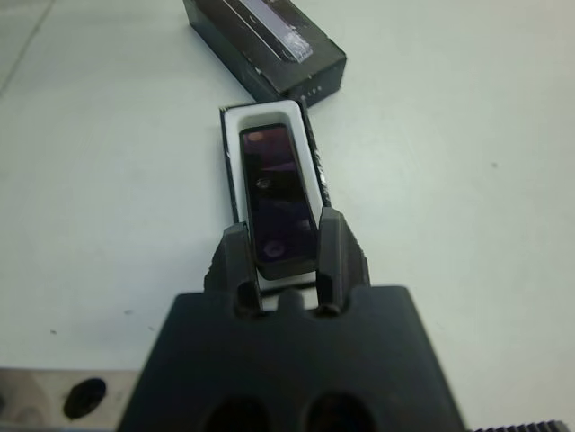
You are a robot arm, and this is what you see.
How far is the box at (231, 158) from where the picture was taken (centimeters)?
Its depth is about 13.1 centimeters.
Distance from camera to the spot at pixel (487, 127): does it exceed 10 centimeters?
Yes
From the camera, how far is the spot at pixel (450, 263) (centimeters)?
About 14.9 centimeters.
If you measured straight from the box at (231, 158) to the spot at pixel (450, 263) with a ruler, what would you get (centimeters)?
Around 13.1 centimeters.
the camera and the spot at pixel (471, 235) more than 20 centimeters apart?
No
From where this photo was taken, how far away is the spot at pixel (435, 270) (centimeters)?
The spot at pixel (435, 270) sits about 14.6 centimeters away.
